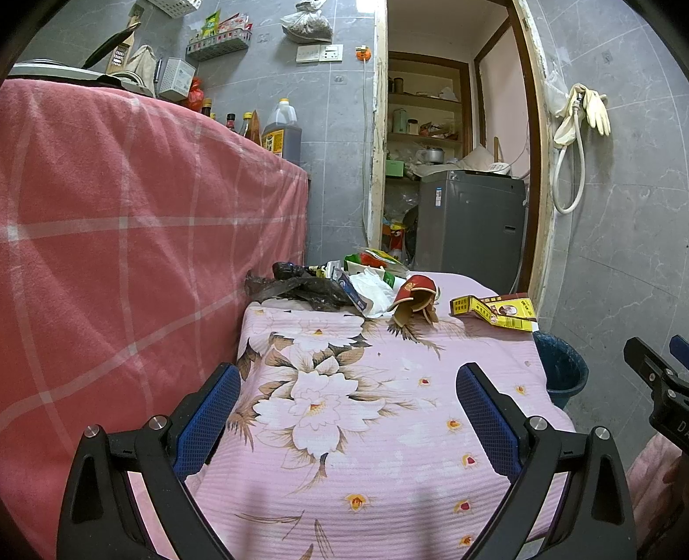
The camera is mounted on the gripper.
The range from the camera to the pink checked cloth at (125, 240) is 15.9 centimetres.
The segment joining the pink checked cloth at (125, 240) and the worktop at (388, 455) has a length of 25.5 centimetres.
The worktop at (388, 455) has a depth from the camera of 15.5 centimetres.
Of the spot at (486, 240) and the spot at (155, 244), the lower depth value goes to the spot at (155, 244).
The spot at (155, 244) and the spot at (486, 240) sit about 139.1 centimetres from each other.
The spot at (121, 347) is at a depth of 15.6 centimetres.
